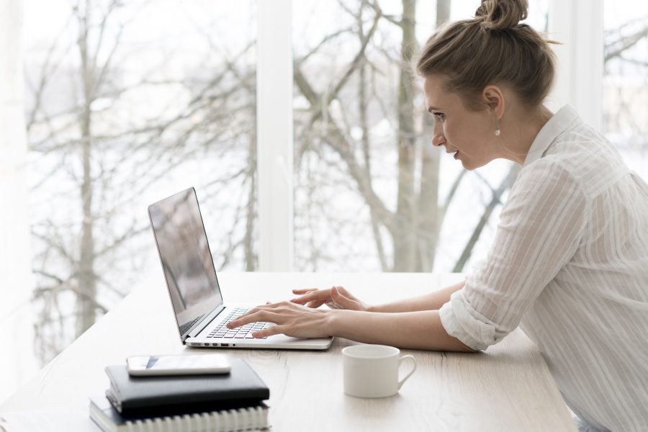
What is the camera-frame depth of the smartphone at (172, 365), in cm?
107.3
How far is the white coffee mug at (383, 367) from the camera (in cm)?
114.3
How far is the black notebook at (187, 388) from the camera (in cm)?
100.5
